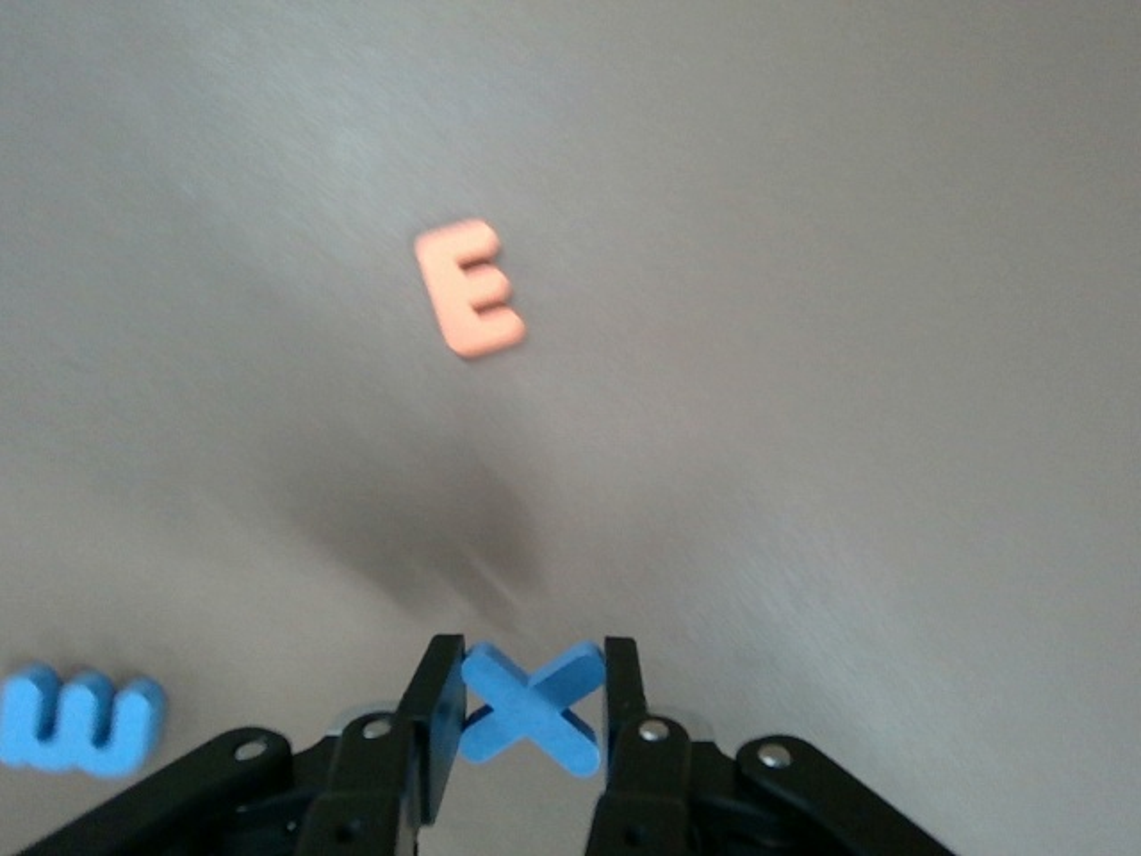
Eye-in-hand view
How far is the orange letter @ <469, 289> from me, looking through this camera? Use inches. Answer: 7.1 in.
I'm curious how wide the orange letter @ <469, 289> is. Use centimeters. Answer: 2.0 cm.
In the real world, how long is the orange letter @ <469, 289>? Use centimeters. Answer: 3.5 cm.
